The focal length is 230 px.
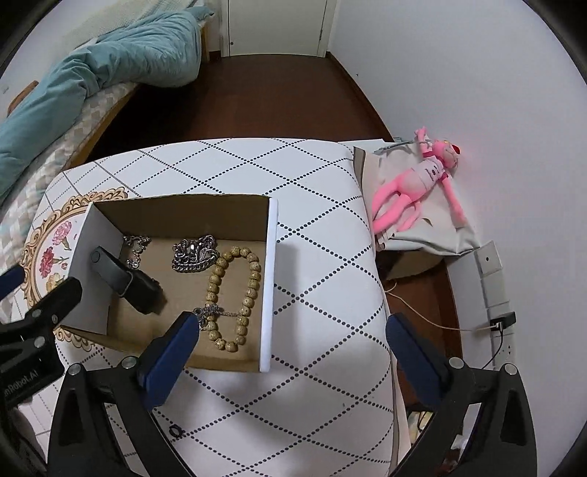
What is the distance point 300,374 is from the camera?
0.578 ft

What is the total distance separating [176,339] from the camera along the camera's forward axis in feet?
0.259

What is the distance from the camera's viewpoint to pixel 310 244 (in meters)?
0.227

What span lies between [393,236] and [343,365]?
37.2 cm

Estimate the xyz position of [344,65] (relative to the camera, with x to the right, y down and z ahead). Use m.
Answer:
(0.397, -1.371, 1.240)

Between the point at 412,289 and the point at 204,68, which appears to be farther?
the point at 204,68

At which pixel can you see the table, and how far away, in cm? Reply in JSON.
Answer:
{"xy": [312, 220], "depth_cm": 23.8}

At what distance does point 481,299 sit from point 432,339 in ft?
0.730

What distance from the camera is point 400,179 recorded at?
0.596 metres

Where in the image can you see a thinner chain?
(137, 247)

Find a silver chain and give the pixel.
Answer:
(194, 253)

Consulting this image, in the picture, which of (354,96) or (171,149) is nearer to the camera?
(171,149)

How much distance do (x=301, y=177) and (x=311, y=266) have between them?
0.112m

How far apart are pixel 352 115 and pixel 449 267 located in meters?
0.942

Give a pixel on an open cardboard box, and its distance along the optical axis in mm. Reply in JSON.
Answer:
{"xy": [268, 279], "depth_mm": 135}

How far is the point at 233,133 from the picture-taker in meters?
0.917

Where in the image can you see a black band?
[125, 281]

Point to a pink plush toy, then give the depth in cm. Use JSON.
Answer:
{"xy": [422, 184], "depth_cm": 55.7}

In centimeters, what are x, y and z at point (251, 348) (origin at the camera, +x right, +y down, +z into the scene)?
(-3.4, 8.5, 18.0)

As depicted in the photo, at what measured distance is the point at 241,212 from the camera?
177 millimetres

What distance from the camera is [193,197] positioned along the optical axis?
0.157m

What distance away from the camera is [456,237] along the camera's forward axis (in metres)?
0.546

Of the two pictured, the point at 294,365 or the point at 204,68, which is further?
the point at 204,68
